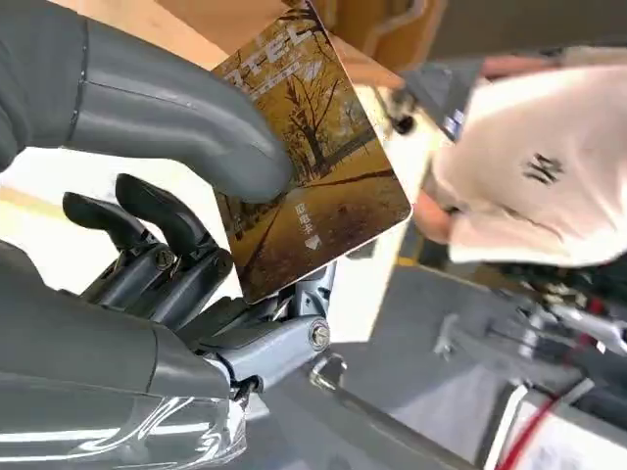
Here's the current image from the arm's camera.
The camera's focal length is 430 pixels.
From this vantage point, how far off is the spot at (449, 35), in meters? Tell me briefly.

The camera sees the spot at (449, 35) at a depth of 0.405 meters.

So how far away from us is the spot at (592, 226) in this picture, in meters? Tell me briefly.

The camera sees the spot at (592, 226) at a depth of 0.800 meters.

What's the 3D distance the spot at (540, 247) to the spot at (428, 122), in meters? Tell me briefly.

The spot at (540, 247) and the spot at (428, 122) are 0.428 meters apart.

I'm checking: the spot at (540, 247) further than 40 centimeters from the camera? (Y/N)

Y

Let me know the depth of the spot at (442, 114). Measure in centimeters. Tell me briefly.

The spot at (442, 114) sits 60.9 centimeters from the camera.

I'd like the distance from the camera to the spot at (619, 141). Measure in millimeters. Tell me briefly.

The spot at (619, 141) is at a depth of 769 millimeters.

